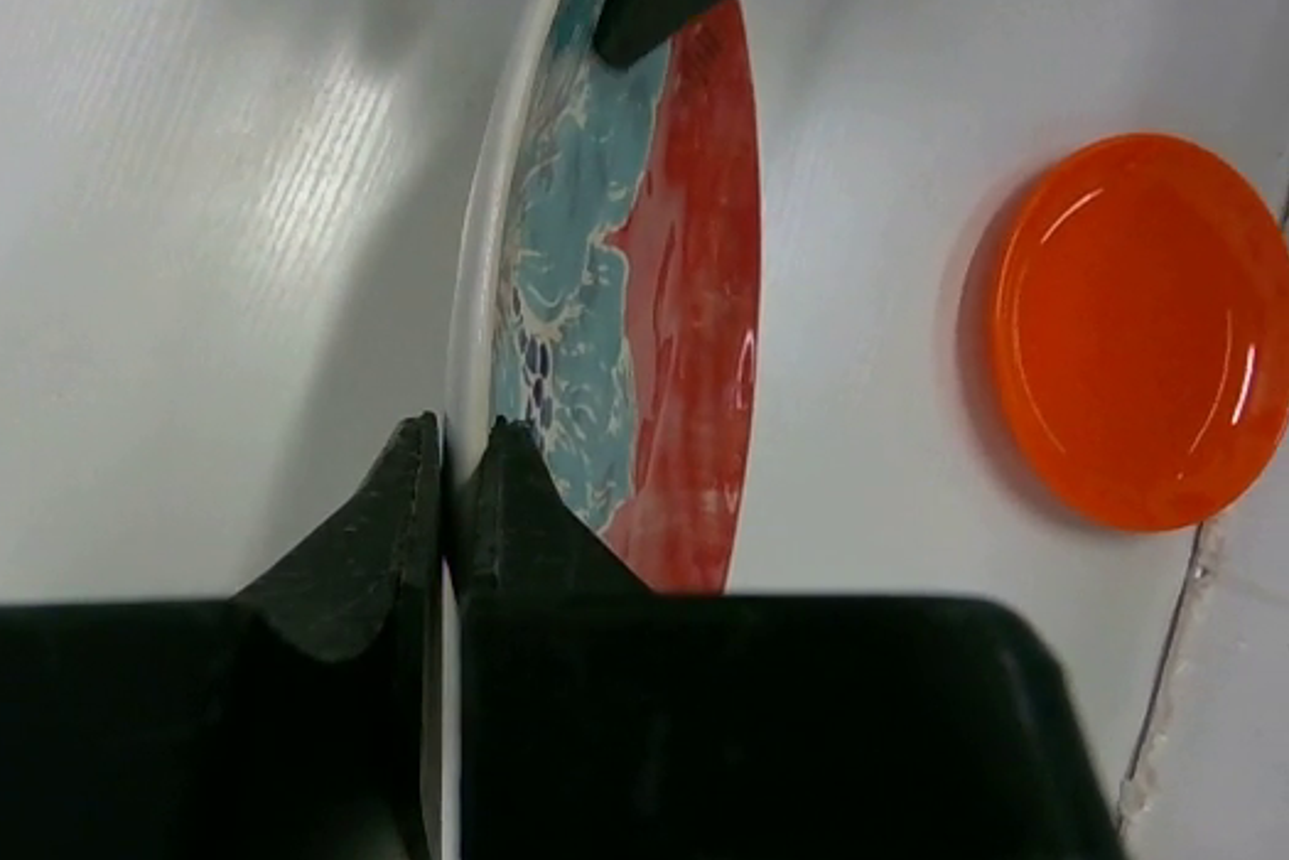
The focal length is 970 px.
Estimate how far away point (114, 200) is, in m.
0.280
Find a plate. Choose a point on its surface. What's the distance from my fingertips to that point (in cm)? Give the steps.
Where the fingertips would meet: pixel (476, 450), depth ≈ 14.9 cm
Plate: pixel (1145, 281), depth ≈ 37.6 cm
Ahead = object depth - fingertip depth = 37.6 - 14.9 = 22.7 cm
Right of the fingertips ≈ 25.3 cm
Down from the fingertips ≈ -3.8 cm
Distance = √(ahead² + right² + down²) = √(22.7² + 25.3² + (-3.8)²) = 34.2 cm
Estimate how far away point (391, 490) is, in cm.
11.4
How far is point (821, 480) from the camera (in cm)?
34.0
